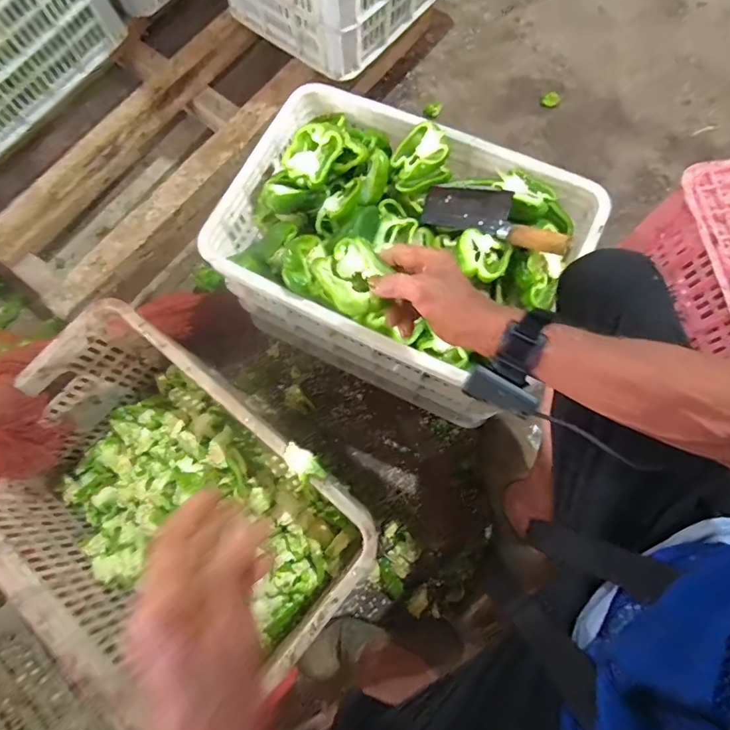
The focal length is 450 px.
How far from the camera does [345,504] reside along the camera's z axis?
0.533 meters

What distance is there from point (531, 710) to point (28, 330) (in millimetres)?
1060

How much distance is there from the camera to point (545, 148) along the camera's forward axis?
1058 millimetres

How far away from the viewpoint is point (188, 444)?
27.77 inches

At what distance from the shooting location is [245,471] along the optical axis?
0.667 m

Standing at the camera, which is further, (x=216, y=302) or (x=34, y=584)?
(x=216, y=302)

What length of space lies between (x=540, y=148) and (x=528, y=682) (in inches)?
42.08

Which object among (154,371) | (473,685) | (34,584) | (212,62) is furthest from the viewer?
(212,62)

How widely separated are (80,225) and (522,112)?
0.998 m

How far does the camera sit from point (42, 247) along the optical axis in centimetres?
85.4

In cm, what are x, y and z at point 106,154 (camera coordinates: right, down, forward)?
(-52.5, -42.5, 89.9)

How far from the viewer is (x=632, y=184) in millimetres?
997

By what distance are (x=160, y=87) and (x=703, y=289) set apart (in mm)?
1041

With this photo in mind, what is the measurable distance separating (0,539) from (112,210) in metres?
0.649

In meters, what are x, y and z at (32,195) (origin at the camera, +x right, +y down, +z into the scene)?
(-0.633, -0.322, 0.839)

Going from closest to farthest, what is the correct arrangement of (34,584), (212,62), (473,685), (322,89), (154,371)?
(473,685) → (34,584) → (322,89) → (154,371) → (212,62)

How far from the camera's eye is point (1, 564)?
0.539 metres

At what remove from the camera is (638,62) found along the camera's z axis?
110.9 cm

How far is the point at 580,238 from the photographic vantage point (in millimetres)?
691

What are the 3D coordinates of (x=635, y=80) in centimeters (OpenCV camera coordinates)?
(65.4, -68.9, 111.9)

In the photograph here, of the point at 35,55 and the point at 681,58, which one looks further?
the point at 681,58

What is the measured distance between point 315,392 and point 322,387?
1.7 centimetres

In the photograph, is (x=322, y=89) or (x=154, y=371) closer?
(x=322, y=89)
